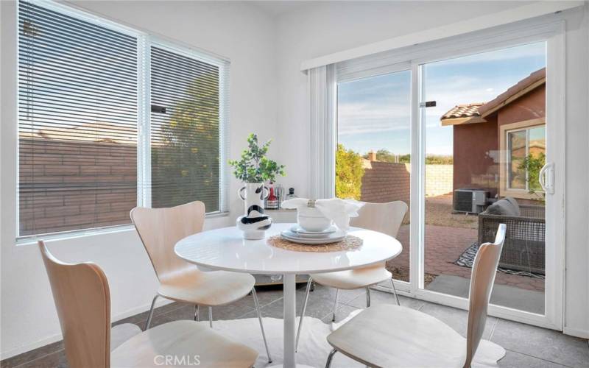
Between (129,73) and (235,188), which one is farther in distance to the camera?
(235,188)

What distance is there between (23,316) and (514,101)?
374cm

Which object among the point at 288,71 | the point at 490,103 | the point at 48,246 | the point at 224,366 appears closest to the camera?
the point at 224,366

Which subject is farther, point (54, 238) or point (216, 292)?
point (54, 238)

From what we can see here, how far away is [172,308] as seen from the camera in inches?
107

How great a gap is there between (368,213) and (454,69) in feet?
4.83

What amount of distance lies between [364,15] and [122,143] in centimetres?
252

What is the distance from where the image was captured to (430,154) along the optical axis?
116 inches

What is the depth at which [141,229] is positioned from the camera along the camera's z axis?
1910 millimetres

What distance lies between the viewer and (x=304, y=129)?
12.0ft

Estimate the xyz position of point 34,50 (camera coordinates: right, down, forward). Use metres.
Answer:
(-1.69, -0.87, 2.12)

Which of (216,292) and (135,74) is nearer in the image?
(216,292)

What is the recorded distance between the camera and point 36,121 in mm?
2141

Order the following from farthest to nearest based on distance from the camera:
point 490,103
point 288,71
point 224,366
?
1. point 288,71
2. point 490,103
3. point 224,366

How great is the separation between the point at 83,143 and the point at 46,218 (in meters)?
0.58

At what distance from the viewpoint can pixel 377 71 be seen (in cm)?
321

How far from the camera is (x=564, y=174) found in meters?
2.28

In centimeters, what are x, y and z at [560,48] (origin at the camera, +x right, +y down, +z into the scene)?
(186, -95, 227)

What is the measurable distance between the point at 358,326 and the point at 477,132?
6.82ft

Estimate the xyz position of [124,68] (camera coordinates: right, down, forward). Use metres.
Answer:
(-1.36, -0.93, 2.60)

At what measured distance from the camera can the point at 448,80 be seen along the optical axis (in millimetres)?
2795

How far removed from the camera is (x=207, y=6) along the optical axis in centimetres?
316

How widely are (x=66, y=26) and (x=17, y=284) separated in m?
1.74
